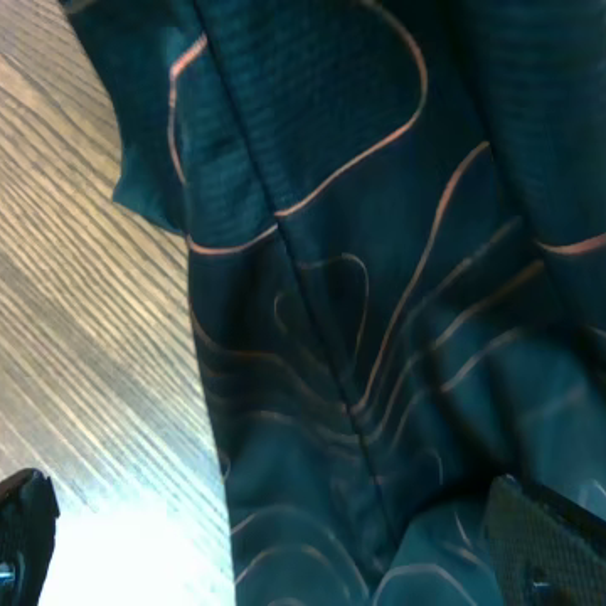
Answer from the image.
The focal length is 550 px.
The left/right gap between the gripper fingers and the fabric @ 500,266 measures 8.3 cm right.
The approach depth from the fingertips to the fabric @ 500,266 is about 11.3 cm.
